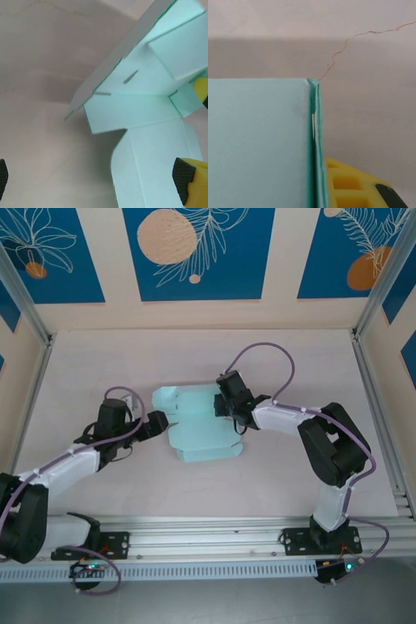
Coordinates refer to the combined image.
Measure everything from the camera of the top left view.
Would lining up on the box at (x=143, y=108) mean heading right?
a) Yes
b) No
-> a)
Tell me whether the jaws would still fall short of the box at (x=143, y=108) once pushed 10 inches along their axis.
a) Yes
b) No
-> b)
